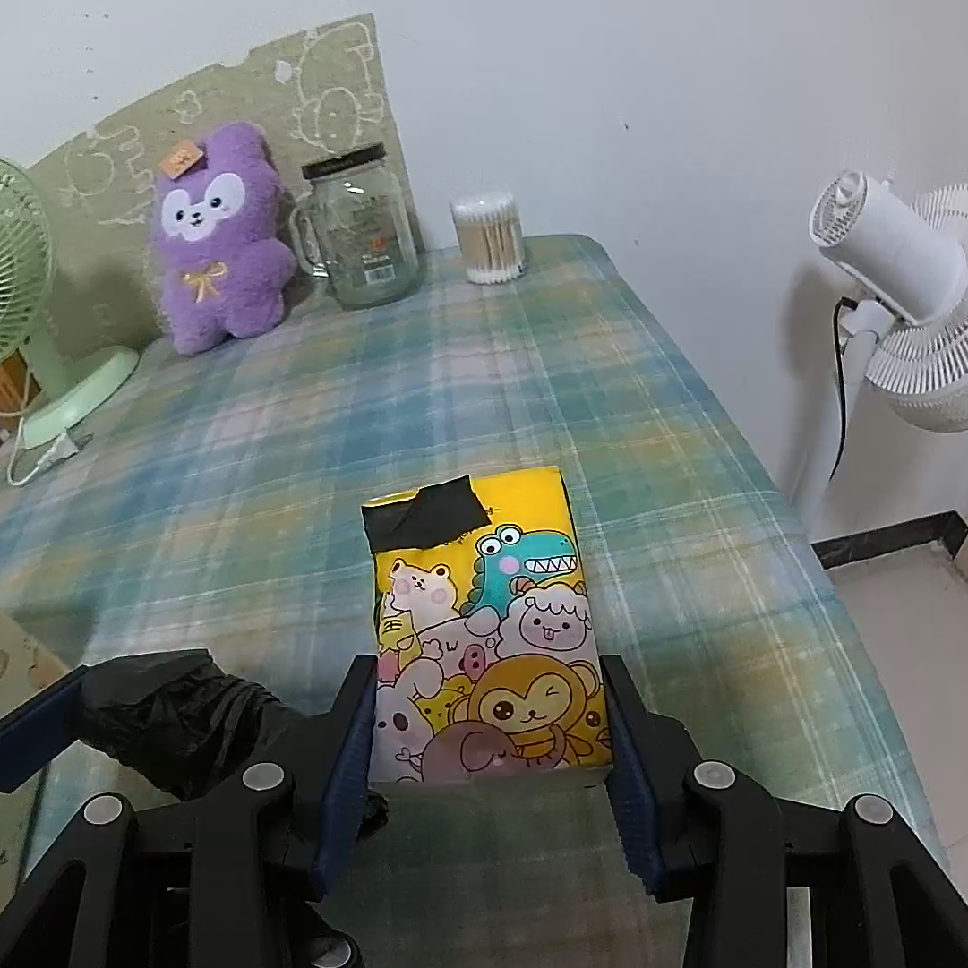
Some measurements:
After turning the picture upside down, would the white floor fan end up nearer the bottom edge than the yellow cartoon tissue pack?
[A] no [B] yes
B
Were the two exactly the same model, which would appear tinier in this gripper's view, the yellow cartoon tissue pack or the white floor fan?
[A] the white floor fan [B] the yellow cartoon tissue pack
A
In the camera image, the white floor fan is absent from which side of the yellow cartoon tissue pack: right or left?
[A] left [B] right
A
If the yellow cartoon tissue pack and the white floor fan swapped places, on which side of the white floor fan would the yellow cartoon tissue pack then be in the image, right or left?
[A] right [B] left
A
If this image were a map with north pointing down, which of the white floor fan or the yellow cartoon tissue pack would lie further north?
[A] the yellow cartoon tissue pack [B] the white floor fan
A
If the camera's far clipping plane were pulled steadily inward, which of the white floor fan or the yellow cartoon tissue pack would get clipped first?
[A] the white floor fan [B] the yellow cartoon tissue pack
A
